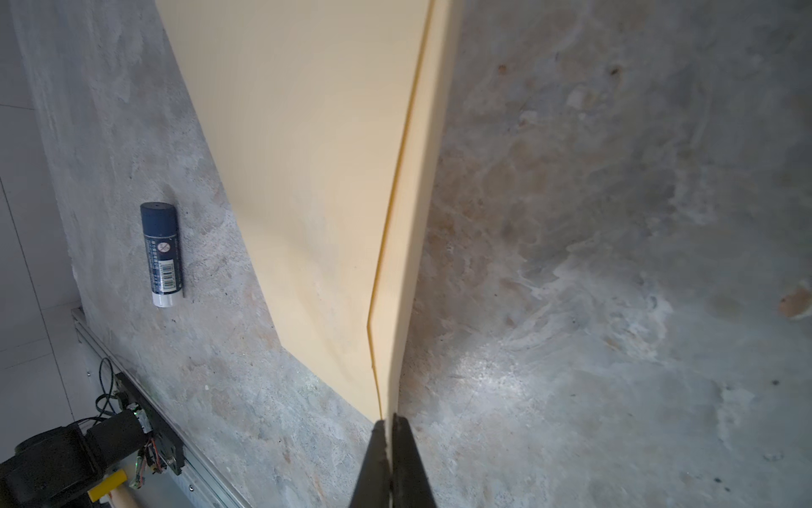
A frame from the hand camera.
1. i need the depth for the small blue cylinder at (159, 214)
around 10.4 in
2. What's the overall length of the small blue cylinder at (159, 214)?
around 3.9 in
